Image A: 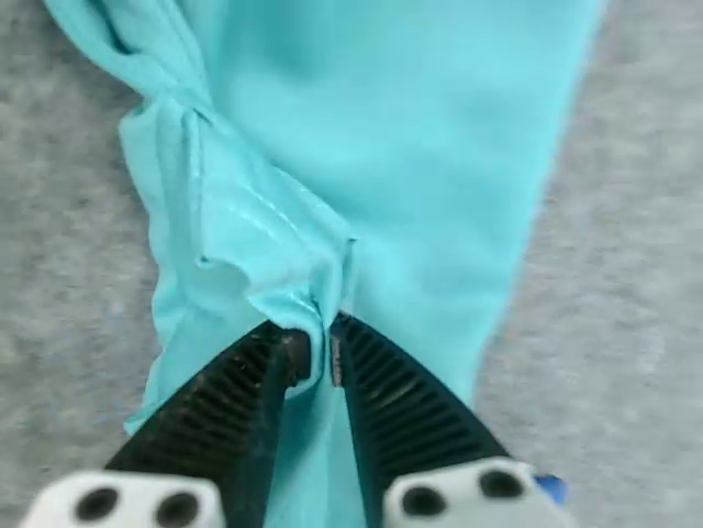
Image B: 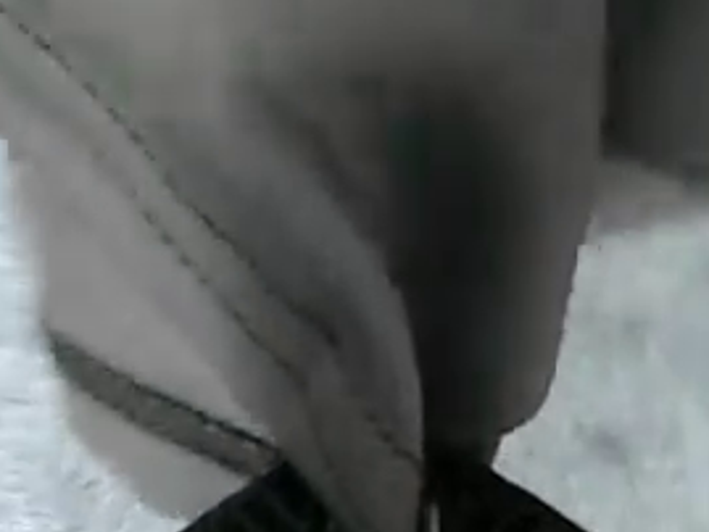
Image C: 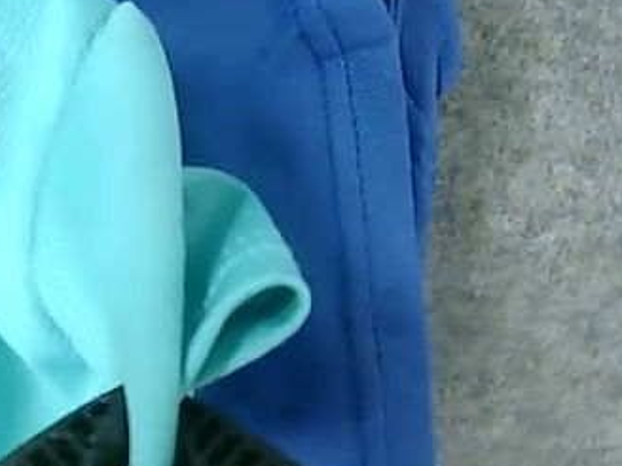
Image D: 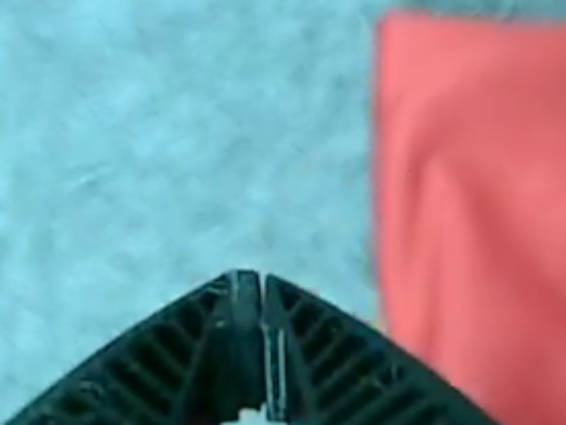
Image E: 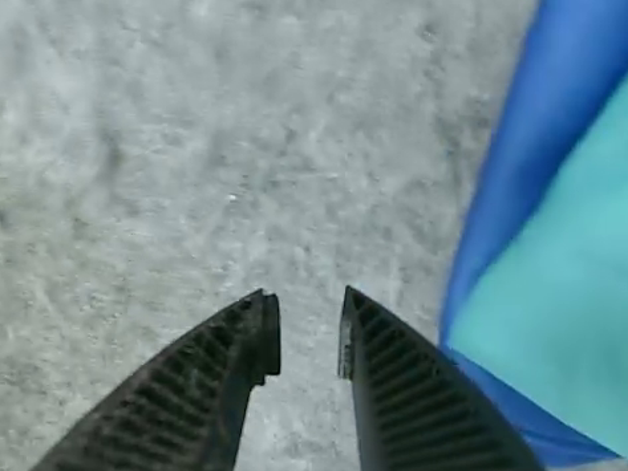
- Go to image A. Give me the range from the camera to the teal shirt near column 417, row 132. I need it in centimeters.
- Approximately 13.8 centimetres.
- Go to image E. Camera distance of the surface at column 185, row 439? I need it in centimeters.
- 9.1 centimetres.
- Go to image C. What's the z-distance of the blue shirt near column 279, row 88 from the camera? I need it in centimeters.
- 18.2 centimetres from the camera.
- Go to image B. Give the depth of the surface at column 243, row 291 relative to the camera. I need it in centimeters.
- Estimated at 13.1 centimetres.
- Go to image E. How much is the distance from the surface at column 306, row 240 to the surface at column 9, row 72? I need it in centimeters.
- About 9.9 centimetres apart.
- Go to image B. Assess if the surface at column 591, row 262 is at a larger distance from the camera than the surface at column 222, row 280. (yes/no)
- yes
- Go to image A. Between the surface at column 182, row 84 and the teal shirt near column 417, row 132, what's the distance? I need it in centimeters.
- Approximately 6.2 centimetres.
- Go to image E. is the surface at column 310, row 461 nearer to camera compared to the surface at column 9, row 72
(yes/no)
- no
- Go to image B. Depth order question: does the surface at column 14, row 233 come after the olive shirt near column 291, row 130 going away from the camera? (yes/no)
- yes
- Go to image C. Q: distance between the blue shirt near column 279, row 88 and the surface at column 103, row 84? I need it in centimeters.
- It comes to 5.2 centimetres.
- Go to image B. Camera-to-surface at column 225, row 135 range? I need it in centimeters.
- The depth is 12.9 centimetres.
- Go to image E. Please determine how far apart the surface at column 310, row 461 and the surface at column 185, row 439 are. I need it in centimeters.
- Around 13.4 centimetres.
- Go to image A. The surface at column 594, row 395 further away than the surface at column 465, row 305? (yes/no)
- yes
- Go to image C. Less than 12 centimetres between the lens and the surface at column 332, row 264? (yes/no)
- no
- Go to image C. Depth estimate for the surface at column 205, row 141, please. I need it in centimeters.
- Estimated at 18.7 centimetres.
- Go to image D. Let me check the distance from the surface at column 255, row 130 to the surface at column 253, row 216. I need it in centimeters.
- Best guess: 2.4 centimetres.
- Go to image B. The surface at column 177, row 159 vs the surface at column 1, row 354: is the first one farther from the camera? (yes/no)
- no
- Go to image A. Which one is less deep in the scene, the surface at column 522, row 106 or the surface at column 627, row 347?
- The surface at column 522, row 106 sits closer.
